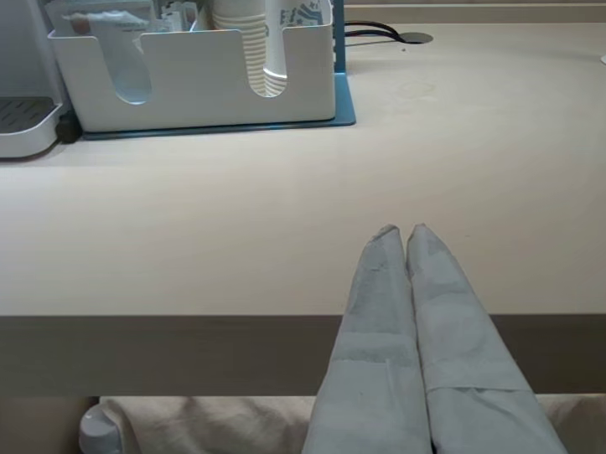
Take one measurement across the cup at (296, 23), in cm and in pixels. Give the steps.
Real size ≈ 5.6 cm
Edges: (266, 25), (322, 23)
Size in pixels = √((322 - 266)² + (25 - 23)²) = 56 px
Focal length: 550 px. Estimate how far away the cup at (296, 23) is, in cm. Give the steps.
Distance = focal length × real size / size in pixels = 550 × 5.6 / 56 = 55.0 cm
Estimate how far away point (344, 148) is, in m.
0.559
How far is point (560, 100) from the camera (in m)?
0.649
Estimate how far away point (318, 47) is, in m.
0.547
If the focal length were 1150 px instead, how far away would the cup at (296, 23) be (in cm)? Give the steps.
Distance = focal length × real size / size in pixels = 1150 × 5.6 / 56 = 115.0 cm
